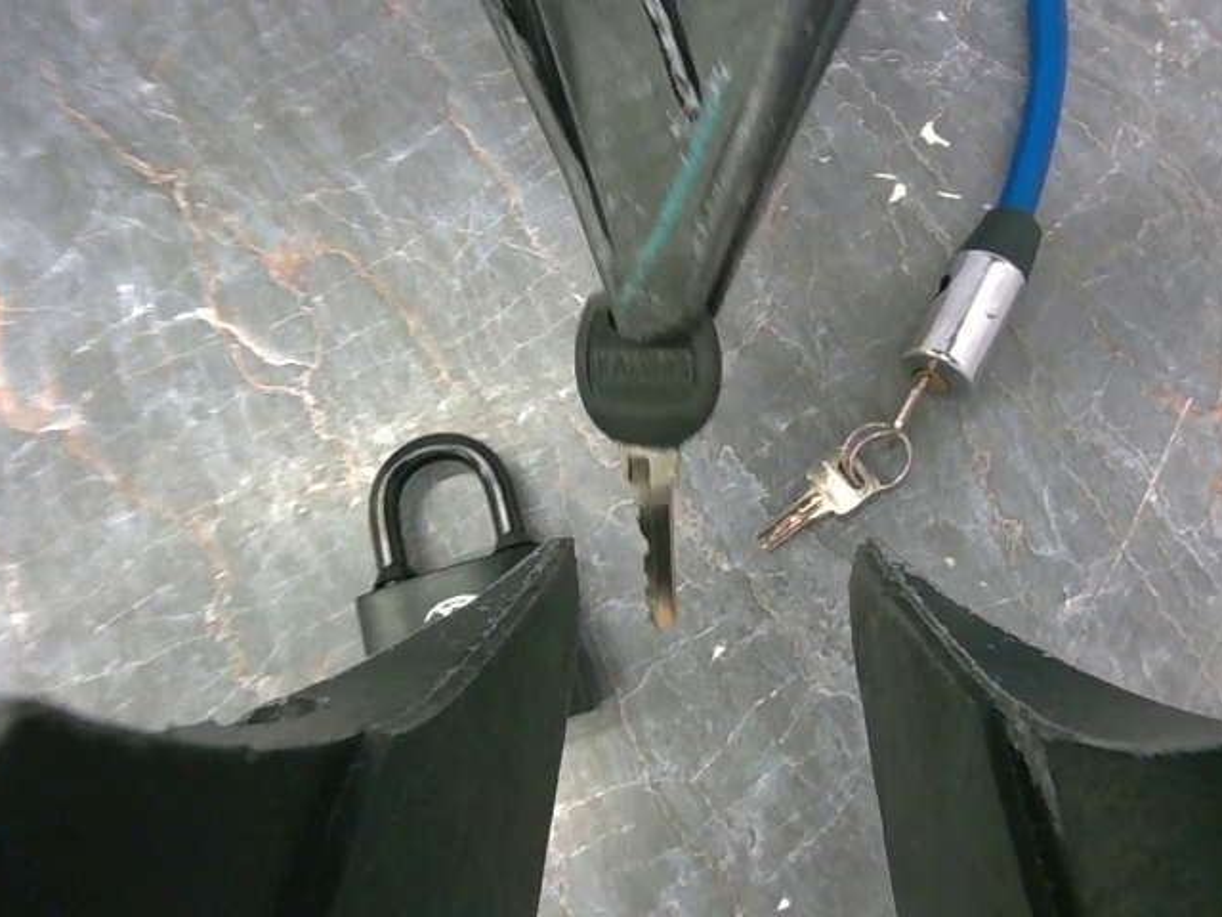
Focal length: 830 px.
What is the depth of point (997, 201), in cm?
26.8
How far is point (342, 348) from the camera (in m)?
0.25
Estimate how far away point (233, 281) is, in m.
0.26
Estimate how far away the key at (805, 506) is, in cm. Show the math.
Actual size ~ 4.0 cm
Opposite edges: (758, 539), (865, 466)
Apparent size = sqrt((865 - 758)**2 + (539 - 466)**2) = 130 px
Distance from the camera = focal length * actual size / apparent size = 830 * 4.0 / 130 = 25.5 cm
